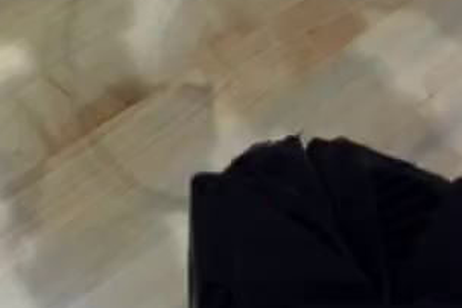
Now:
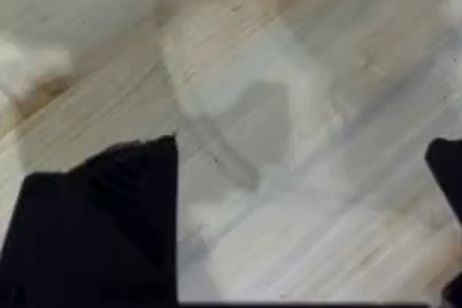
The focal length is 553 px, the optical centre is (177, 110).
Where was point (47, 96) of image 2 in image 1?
[122, 105]
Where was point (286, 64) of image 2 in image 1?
[353, 91]
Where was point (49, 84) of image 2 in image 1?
[124, 93]
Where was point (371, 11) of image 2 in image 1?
[436, 45]
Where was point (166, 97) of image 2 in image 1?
[236, 115]
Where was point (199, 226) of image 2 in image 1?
hidden
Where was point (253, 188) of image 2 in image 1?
hidden
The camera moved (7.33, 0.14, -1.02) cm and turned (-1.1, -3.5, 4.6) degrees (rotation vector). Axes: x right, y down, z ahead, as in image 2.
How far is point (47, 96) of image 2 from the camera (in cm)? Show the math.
Match in image 1: (122, 105)
Lens distortion: small
Corrected for the turn = (122, 105) rotated by (1.1, 3.5, -4.6) degrees = (155, 97)
Shift in x = 155 − 47 = 108 px
Pixels from centre = 155 − 177 = -22 px
Depth = (focal length × move right − pixels from centre × move ahead) / shift = (553 × 7.33 − (-22) × (-1.02)) / 108 = (4053.49 − 22.44) / 108 = 4031.05 / 108 = 37.3 cm
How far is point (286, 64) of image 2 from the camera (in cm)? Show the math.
Match in image 1: (353, 91)
Lens distortion: small
Corrected for the turn = (353, 91) rotated by (1.1, 3.5, -4.6) degrees = (389, 64)
Shift in x = 389 − 286 = 103 px
Pixels from centre = 389 − 177 = 212 px
Depth = (focal length × move right − pixels from centre × move ahead) / shift = (553 × 7.33 − 212 × (-1.02)) / 103 = (4053.49 − (-216.24)) / 103 = 4269.73 / 103 = 41.5 cm
